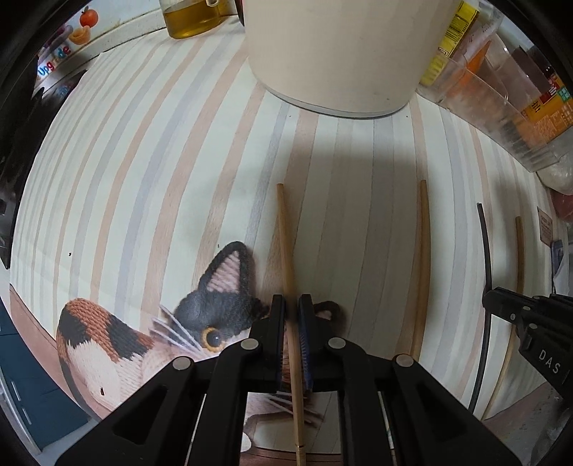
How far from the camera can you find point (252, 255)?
13.0 cm

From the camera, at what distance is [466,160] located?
0.145 meters

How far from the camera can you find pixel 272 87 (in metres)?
0.132

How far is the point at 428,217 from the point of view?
13.5cm

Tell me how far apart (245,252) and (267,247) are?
0.013 meters

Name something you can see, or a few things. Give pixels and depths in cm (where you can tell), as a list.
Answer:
- big cream round container (340, 53)
- clear plastic organizer (501, 107)
- loose wooden chopstick (423, 269): 13.0 cm
- light wooden chopstick (285, 251): 12.9 cm

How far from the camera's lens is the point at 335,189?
13.6 cm

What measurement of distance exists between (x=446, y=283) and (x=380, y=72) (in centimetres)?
15.1

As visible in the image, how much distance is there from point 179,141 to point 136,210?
0.202 feet

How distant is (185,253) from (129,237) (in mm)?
51

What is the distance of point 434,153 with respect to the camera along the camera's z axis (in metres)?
0.143

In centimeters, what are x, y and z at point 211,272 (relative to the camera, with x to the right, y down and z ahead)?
(-4.7, 1.8, 12.8)

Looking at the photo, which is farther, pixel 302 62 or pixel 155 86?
pixel 155 86

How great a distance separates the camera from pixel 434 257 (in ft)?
0.433

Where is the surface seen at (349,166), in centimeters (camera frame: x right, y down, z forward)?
(4.1, -5.2, 13.9)

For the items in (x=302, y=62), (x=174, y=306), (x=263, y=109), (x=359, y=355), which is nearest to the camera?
(x=359, y=355)

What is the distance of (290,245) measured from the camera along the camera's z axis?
5.16 inches

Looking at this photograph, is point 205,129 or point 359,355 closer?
point 359,355
